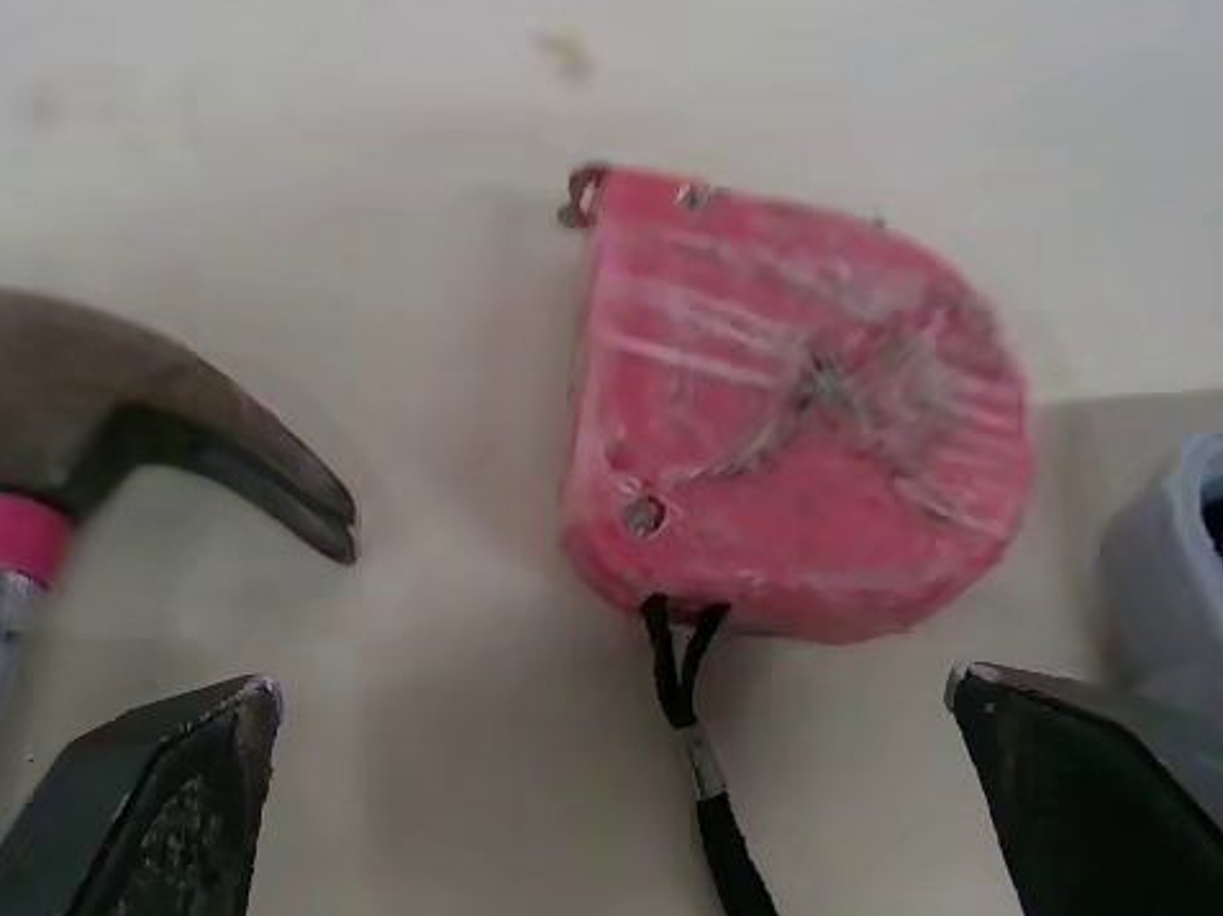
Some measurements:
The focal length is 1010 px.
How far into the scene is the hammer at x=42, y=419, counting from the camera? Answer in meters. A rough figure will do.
The hammer at x=42, y=419 sits about 0.11 meters away.
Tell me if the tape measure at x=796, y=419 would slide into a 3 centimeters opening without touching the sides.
No.
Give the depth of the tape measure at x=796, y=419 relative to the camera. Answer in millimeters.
About 121 millimeters from the camera.
